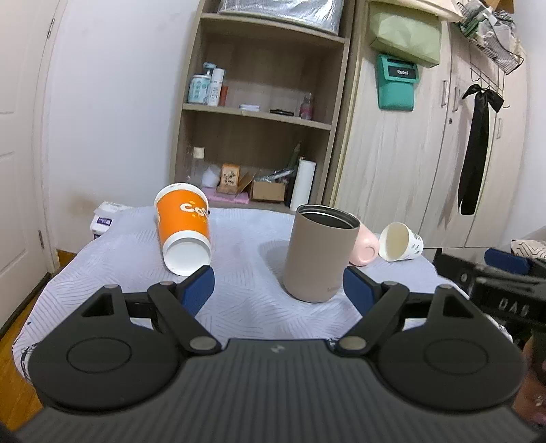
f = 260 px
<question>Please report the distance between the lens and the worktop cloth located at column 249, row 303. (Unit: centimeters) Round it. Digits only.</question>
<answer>27</answer>
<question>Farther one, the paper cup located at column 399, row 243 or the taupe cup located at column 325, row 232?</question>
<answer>paper cup</answer>
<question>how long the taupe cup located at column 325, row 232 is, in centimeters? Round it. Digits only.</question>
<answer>12</answer>
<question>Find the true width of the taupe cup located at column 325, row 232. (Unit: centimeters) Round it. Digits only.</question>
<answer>7</answer>
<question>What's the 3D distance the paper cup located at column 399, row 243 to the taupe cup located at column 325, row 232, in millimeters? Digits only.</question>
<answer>245</answer>
